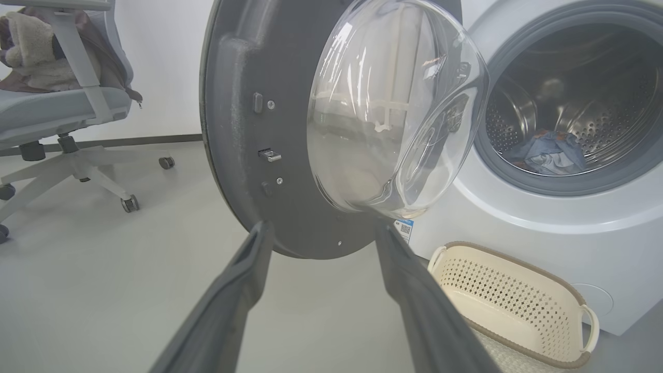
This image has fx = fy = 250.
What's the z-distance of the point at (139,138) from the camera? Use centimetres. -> 162.2
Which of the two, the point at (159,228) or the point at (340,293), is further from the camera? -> point at (159,228)
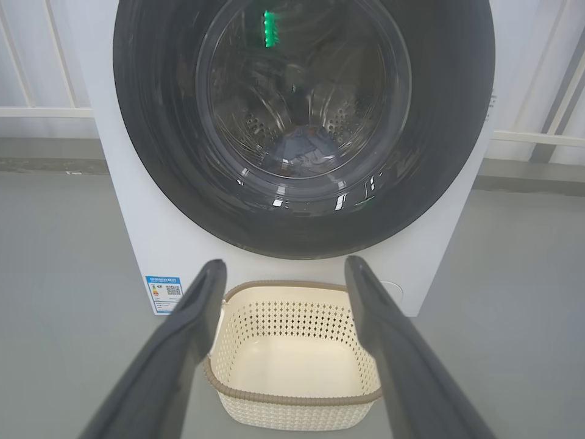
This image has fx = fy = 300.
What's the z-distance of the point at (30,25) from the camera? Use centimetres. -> 92.6
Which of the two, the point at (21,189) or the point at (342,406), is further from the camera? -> point at (21,189)
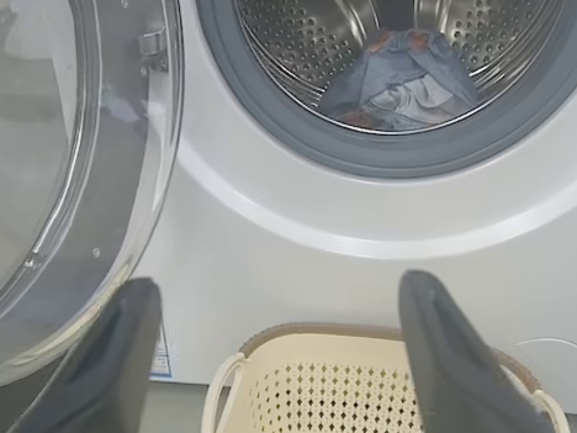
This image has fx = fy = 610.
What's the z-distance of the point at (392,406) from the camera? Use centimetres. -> 61.6
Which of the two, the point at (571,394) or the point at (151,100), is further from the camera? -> point at (571,394)
